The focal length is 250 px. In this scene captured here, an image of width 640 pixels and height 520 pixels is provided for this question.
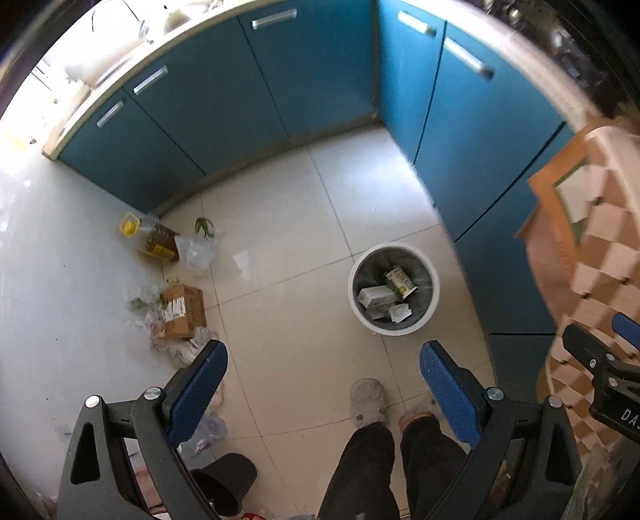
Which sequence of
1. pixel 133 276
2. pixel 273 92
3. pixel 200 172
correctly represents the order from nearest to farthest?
pixel 273 92 → pixel 133 276 → pixel 200 172

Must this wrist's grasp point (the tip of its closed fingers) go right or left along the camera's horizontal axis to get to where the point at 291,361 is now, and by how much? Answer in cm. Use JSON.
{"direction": "left", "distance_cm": 10.5}

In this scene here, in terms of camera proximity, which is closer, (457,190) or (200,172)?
(457,190)

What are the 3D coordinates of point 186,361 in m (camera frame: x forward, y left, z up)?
(0.816, 0.537, -0.369)

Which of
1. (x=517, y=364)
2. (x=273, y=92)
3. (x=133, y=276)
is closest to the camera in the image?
(x=517, y=364)

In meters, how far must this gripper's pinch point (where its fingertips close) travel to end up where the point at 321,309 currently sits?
0.750

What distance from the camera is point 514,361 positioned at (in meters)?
0.499

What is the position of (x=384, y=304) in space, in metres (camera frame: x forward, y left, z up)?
(0.732, -0.198, -0.110)

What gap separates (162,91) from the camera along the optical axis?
478 millimetres

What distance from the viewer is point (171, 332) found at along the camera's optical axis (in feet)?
2.633

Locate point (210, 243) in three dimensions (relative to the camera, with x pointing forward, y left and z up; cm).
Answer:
(100.3, 49.2, 11.2)

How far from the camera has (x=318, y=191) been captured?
0.978 m

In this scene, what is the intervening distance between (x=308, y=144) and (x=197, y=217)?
2.094ft

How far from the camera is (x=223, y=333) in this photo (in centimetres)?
91.4

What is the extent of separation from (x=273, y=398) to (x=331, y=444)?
0.961 ft

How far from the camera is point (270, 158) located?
103.0cm

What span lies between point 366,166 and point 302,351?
0.791 meters

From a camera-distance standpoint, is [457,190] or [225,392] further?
[225,392]

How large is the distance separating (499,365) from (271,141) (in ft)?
3.994

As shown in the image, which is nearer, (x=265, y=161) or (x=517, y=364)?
(x=517, y=364)

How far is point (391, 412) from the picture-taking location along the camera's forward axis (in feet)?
2.439

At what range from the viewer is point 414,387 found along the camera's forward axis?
75.2 centimetres

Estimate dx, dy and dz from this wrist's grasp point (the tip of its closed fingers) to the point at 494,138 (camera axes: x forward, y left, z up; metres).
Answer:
(0.219, -0.356, 0.303)

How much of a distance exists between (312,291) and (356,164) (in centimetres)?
57.0

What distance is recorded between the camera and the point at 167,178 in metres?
0.857

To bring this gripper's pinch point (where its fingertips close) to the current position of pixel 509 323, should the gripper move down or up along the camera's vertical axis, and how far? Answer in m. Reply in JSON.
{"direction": "down", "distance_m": 0.114}

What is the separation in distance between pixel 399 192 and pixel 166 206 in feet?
3.665
